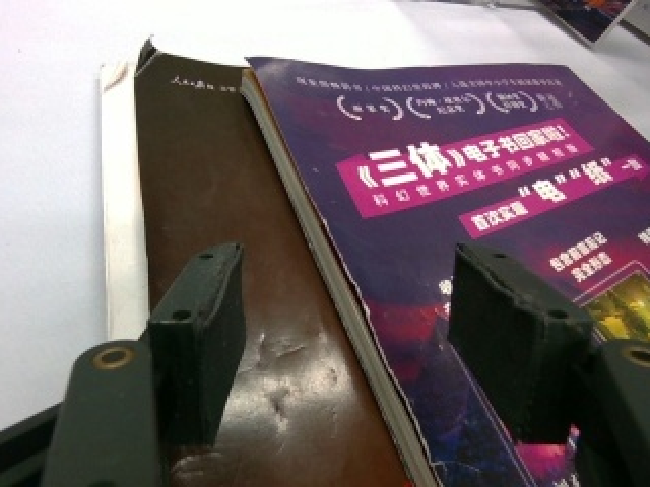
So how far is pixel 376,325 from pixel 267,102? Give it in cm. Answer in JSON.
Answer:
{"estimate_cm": 9}
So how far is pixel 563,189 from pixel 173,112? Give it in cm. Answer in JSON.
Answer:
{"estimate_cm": 16}
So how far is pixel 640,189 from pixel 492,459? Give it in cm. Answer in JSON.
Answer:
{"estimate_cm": 15}
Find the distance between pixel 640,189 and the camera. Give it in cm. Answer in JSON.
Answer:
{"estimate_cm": 20}
